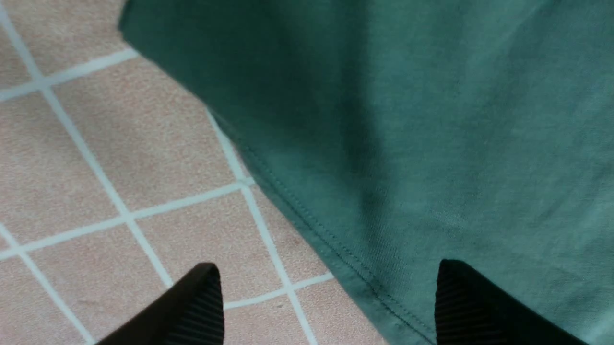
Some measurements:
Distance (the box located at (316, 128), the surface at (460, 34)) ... No box in view.
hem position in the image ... (331, 244)
